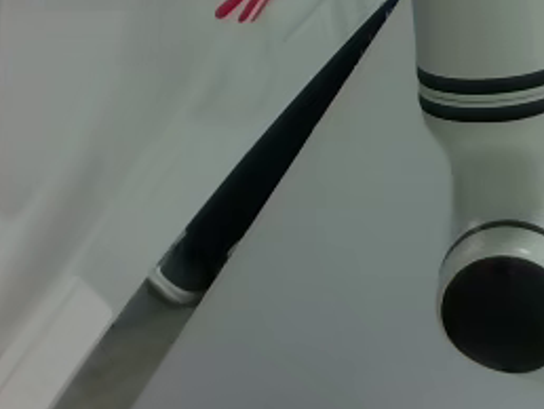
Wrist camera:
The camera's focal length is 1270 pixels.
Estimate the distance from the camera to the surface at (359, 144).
The surface at (359, 144) sits about 969 millimetres away.

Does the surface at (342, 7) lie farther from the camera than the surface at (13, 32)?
yep

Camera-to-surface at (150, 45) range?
Its depth is about 302 millimetres.

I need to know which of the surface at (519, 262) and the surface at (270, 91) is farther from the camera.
Looks like the surface at (519, 262).

